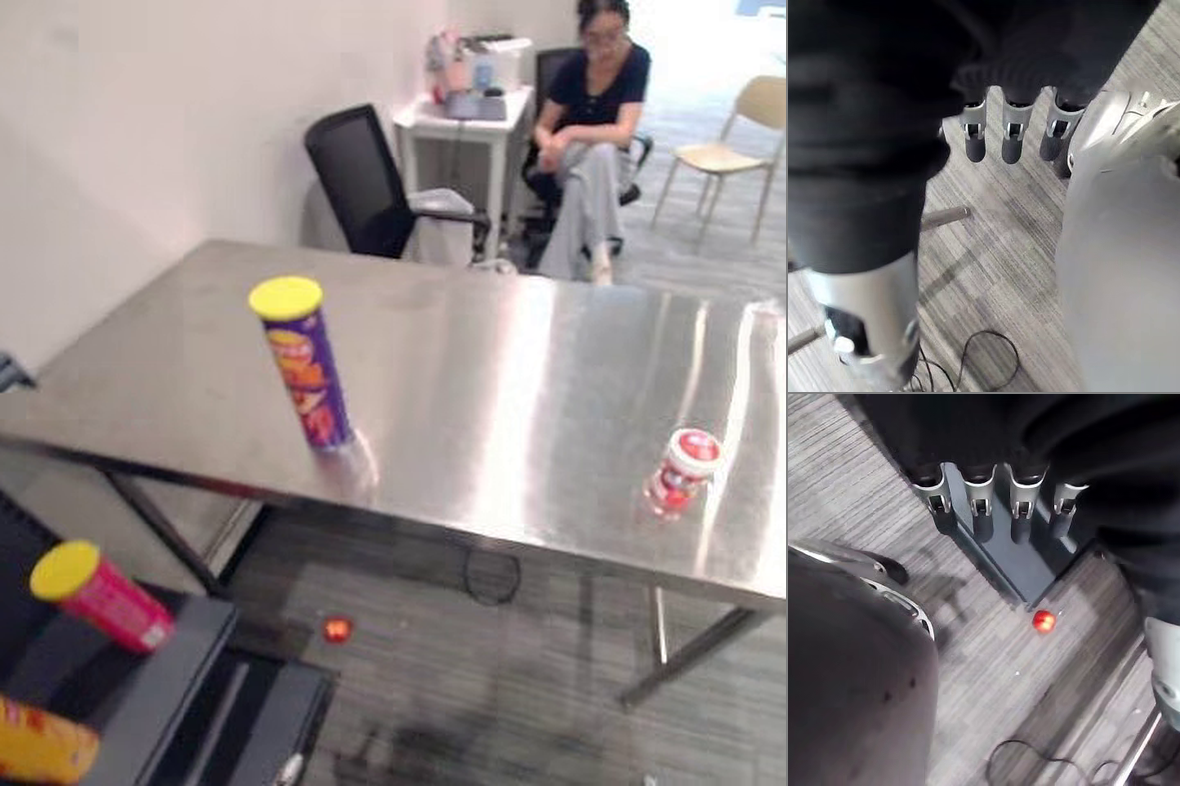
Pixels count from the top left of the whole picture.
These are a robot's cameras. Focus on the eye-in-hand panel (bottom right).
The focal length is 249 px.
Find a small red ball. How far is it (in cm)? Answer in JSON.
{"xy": [1044, 621], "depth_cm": 65.6}
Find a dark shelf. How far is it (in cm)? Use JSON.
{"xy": [1020, 570], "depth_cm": 51.5}
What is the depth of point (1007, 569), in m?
0.502
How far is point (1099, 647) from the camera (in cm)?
80.5
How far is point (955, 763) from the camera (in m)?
0.609
